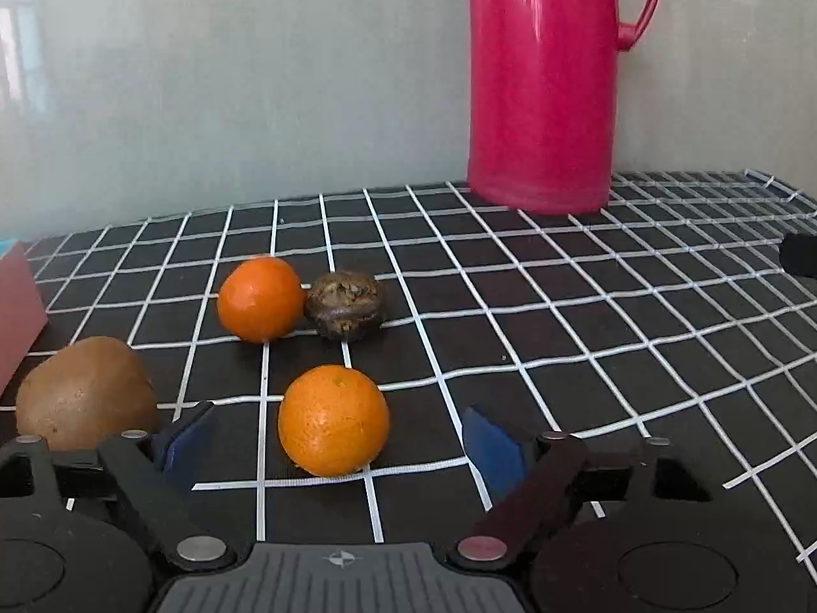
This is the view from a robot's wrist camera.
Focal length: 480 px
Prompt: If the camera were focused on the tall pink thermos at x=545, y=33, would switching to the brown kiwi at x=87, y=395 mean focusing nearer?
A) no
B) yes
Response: B

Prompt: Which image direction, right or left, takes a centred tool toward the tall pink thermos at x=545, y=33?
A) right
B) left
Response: A

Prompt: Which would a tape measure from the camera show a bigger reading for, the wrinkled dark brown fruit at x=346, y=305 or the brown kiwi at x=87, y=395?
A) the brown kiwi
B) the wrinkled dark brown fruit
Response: B

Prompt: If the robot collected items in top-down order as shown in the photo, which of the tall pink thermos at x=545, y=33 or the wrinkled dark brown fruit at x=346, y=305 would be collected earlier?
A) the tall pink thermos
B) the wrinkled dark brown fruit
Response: A

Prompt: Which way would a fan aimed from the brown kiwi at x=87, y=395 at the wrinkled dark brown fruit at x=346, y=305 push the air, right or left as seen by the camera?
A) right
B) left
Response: A

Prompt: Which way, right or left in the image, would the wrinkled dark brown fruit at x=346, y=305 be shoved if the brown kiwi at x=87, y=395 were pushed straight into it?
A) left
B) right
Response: B

